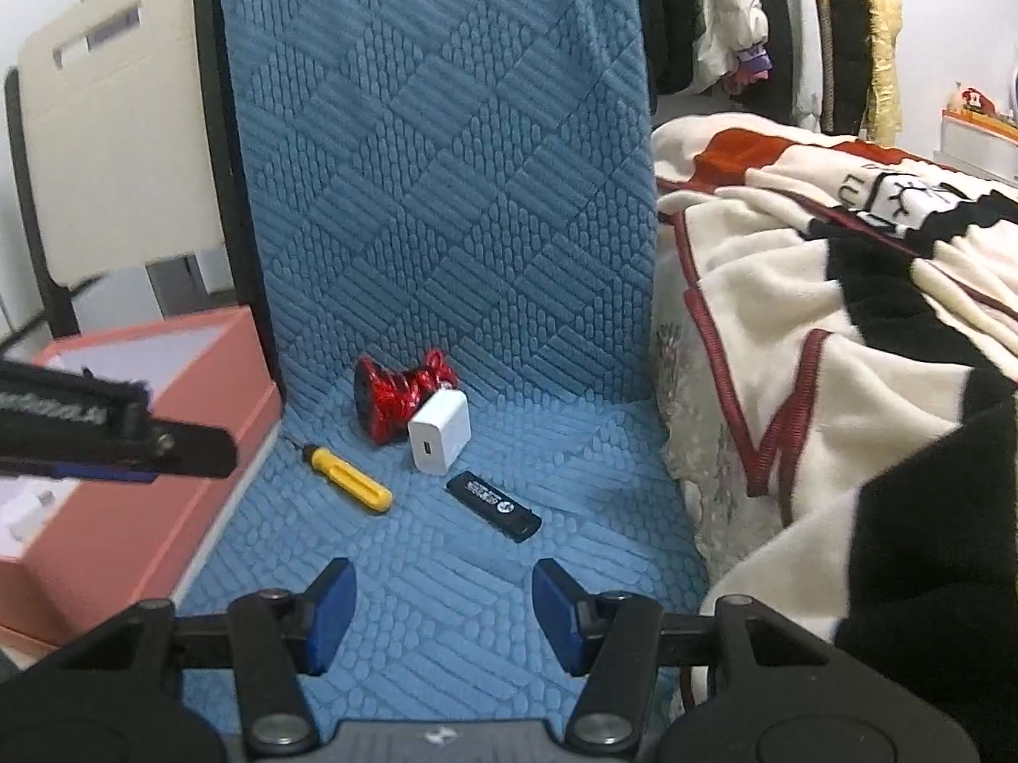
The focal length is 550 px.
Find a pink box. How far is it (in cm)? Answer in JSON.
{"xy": [139, 525], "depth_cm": 34.3}
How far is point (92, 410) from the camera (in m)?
0.118
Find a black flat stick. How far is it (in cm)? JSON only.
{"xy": [494, 506], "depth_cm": 40.3}
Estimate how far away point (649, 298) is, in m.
0.452
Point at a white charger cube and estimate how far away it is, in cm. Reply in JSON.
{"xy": [439, 432], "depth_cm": 43.0}
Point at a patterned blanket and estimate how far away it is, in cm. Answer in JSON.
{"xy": [842, 293], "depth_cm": 23.9}
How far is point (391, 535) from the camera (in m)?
0.402
